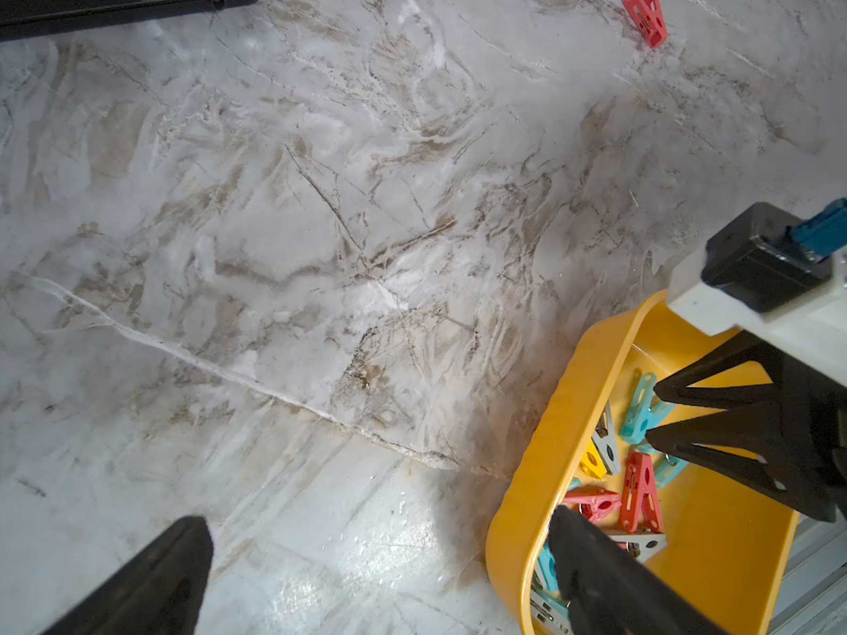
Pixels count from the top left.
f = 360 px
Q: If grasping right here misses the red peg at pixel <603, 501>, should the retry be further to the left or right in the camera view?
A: right
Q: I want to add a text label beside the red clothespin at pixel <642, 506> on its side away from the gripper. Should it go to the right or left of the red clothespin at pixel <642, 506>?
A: right
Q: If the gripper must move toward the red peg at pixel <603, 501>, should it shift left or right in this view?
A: right
